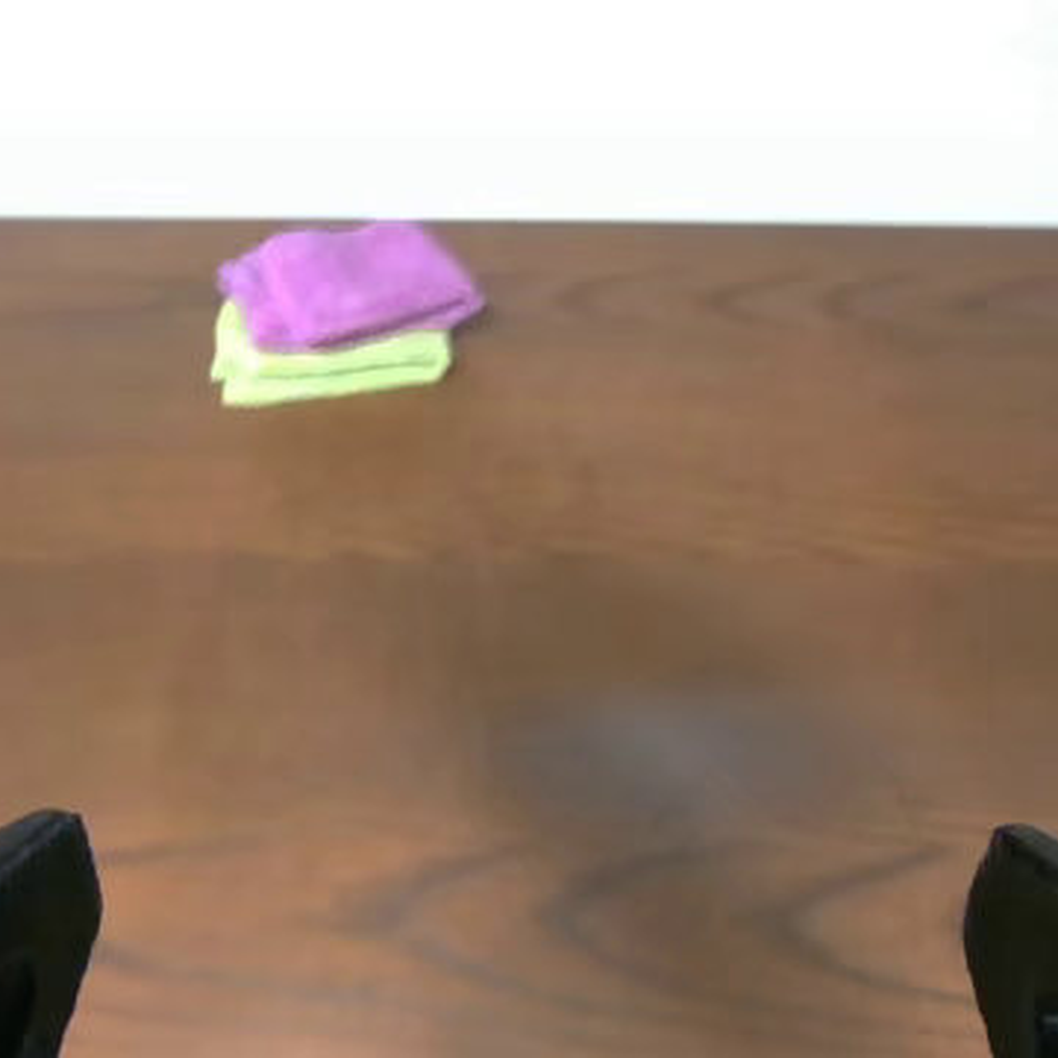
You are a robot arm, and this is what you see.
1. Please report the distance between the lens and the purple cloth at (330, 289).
65.0 cm or so.
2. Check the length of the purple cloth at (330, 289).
It comes to about 15.7 cm.
